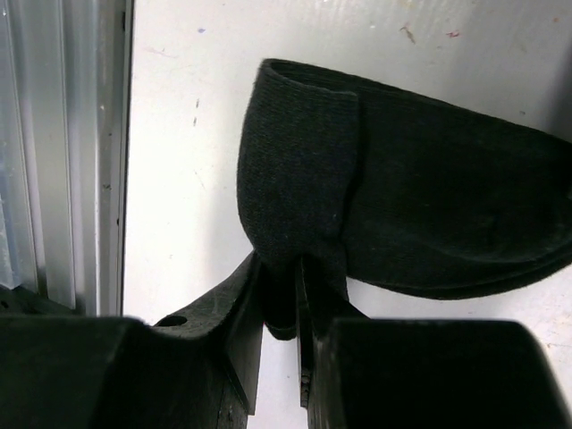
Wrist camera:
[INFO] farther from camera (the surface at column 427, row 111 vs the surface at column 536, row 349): The surface at column 427, row 111
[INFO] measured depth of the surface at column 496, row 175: 4.9 inches
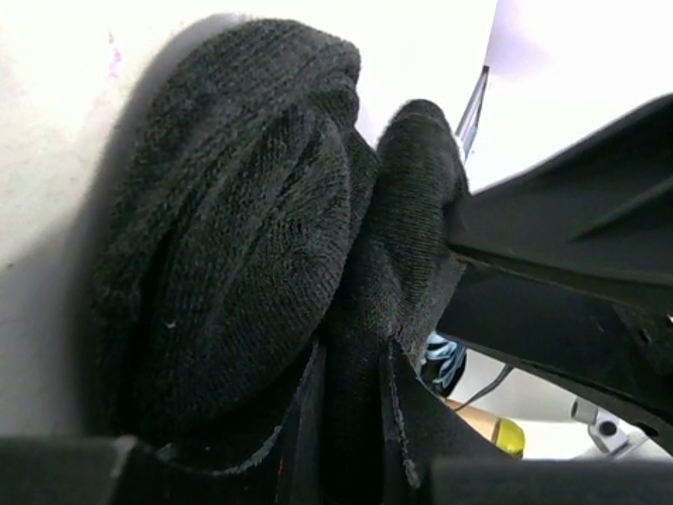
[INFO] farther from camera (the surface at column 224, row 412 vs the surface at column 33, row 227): The surface at column 224, row 412
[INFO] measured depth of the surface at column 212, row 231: 3.3 inches
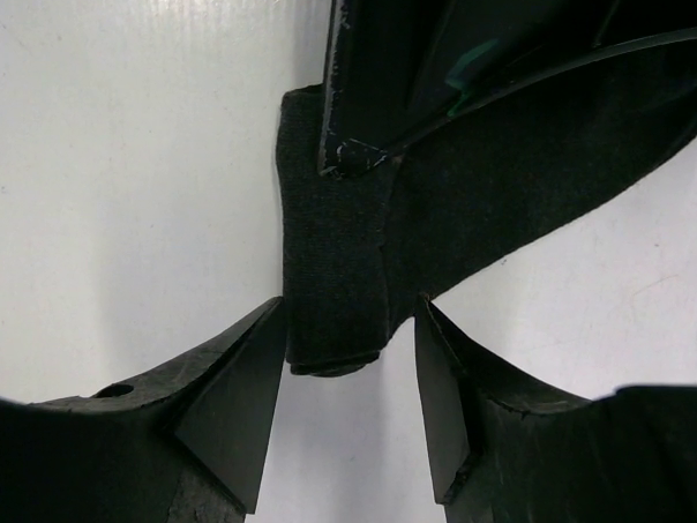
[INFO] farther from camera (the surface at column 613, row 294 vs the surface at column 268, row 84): The surface at column 613, row 294
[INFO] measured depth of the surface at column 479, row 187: 6.8 inches
